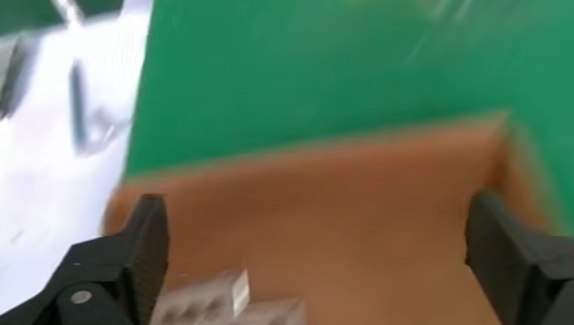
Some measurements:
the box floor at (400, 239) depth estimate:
26.8 cm
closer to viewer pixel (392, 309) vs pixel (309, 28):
Pixel (392, 309)
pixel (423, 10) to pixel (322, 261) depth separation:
9.7 cm
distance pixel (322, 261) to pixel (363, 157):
5.8 cm
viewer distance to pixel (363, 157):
24.6 cm
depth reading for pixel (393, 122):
31.1 cm
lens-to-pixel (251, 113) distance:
33.4 cm
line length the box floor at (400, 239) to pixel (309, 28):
17.1 cm
